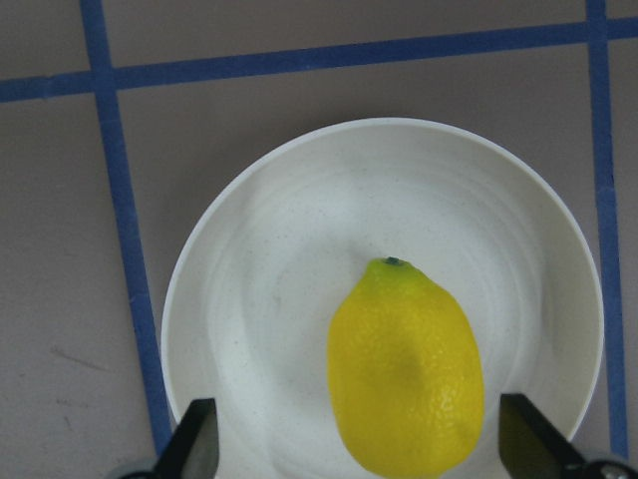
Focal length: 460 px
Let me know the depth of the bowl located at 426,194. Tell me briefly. I'd estimate 8.5 in.
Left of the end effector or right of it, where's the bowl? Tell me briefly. Right, I think.
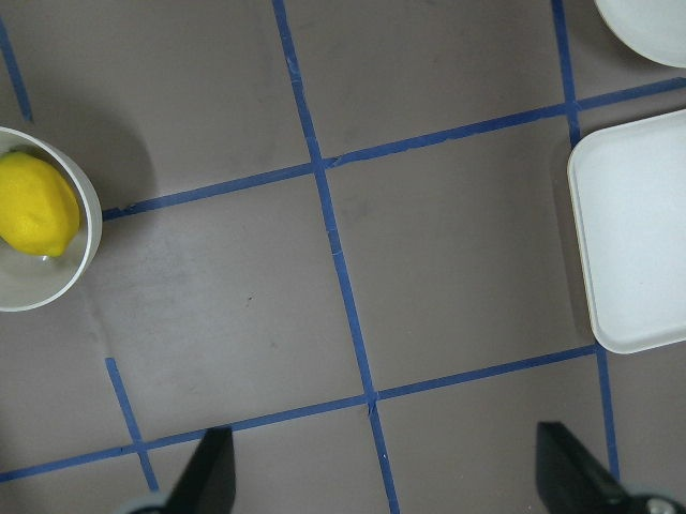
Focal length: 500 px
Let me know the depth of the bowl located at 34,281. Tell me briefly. I'd estimate 17.7 in.
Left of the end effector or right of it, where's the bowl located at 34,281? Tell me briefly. Left, I think.
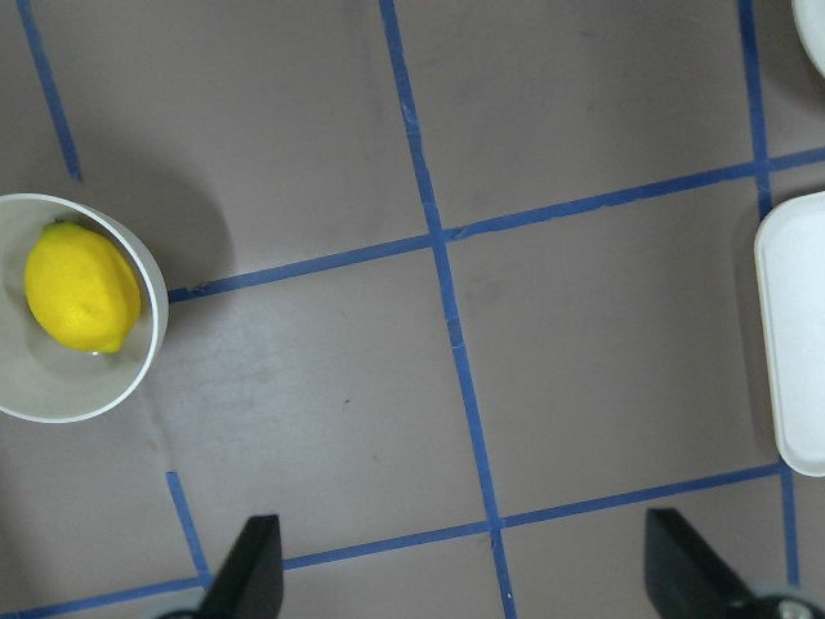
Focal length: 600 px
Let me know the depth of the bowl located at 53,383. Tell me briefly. I'd estimate 16.6 in.
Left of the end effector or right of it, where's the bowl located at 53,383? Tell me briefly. Left, I think.
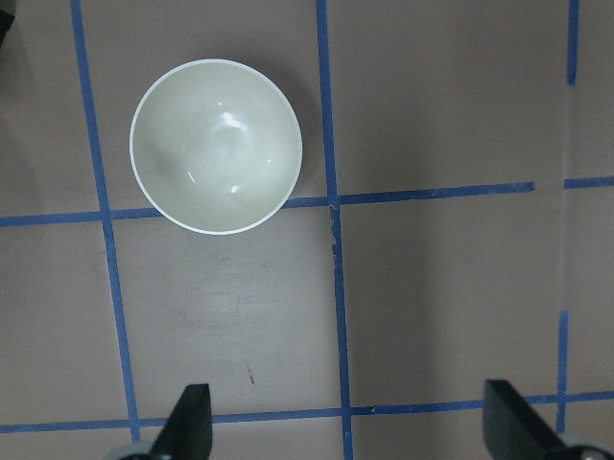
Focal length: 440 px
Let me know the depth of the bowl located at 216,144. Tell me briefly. I'd estimate 17.9 in.
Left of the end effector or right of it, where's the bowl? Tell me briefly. Left, I think.
